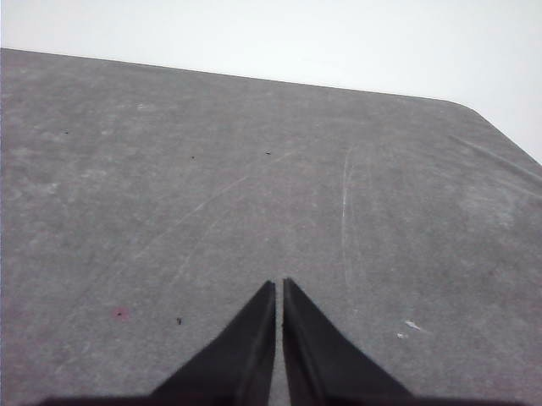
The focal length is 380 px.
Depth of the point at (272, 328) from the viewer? 9.9 cm
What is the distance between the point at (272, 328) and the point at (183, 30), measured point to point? 65.0 cm
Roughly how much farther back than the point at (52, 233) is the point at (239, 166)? 12.5 cm
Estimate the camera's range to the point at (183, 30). 64.3 cm
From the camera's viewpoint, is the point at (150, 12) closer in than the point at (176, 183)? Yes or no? no
